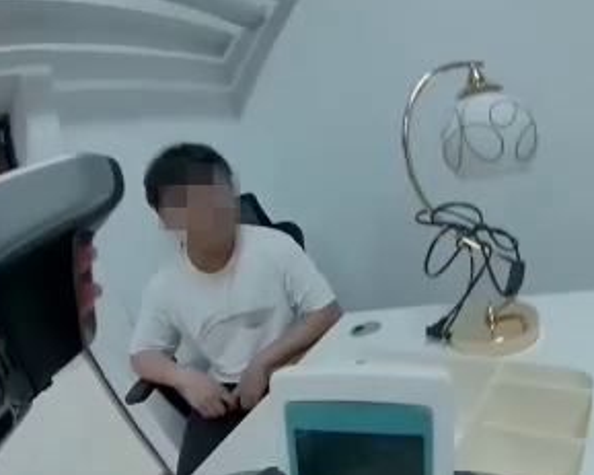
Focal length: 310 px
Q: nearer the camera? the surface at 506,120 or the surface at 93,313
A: The surface at 93,313.
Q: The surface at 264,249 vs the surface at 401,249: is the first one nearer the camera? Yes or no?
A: Yes.
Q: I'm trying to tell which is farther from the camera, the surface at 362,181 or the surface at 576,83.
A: The surface at 362,181.
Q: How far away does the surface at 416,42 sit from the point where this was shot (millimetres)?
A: 1105 millimetres.
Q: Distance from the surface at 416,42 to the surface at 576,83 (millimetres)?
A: 603 millimetres.
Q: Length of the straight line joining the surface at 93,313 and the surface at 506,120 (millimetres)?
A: 438 millimetres.
